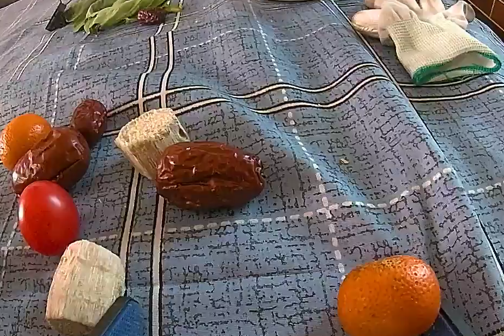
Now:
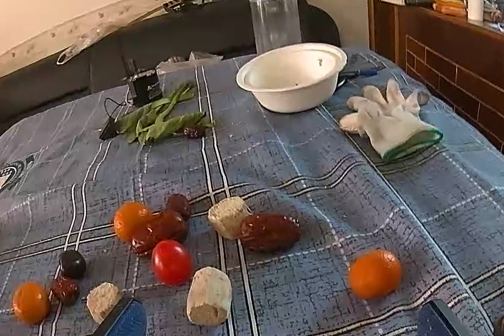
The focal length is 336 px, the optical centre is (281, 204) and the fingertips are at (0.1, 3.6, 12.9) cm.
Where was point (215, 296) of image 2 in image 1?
[82, 303]
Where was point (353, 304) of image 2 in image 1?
out of view
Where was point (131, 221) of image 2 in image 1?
[17, 144]
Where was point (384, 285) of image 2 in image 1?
[401, 326]
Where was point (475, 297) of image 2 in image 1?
out of view
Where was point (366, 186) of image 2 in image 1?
[389, 118]
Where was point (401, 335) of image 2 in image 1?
out of view
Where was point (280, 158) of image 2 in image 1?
[257, 53]
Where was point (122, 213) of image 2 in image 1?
[12, 130]
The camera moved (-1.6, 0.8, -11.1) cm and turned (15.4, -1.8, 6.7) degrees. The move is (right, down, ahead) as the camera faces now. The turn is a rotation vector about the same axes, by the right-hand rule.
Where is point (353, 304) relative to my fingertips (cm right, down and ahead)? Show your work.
Match in image 1: out of view, so can't triangulate
Depth by eye ~ 20.0 cm
Right of the camera ~ 4.5 cm
Down from the camera ~ 6.3 cm
From the fingertips = (right, down, depth) - fingertips = (4.5, 6.3, 20.0) - (0.1, 3.6, 12.9) = (4.4, 2.7, 7.1) cm
If I closed now, would that point be between the fingertips? no
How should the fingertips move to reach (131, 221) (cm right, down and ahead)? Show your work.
Match in image 1: (17, 144)
Lens distortion: too large to triangulate
Depth by eye ~ 25.2 cm
Right of the camera ~ -12.1 cm
Down from the camera ~ 1.4 cm
From the fingertips = (right, down, depth) - fingertips = (-12.1, 1.4, 25.2) - (0.1, 3.6, 12.9) = (-12.2, -2.2, 12.3) cm
If I closed now, would that point be between the fingertips? no
